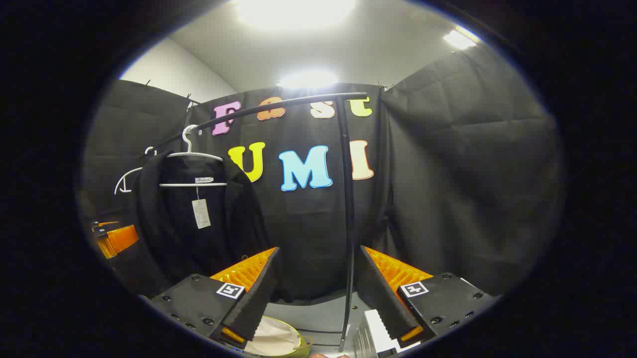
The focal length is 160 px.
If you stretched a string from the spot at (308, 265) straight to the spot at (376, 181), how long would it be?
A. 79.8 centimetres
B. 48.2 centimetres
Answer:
A.
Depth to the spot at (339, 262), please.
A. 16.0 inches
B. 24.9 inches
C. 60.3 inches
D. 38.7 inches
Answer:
D.
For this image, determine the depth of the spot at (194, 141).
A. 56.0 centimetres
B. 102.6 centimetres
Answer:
B.
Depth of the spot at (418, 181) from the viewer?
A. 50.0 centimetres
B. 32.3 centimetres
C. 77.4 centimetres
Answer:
C.
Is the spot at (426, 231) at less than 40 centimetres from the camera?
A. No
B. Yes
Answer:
A.
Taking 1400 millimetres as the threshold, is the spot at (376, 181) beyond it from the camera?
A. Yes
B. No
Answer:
B.
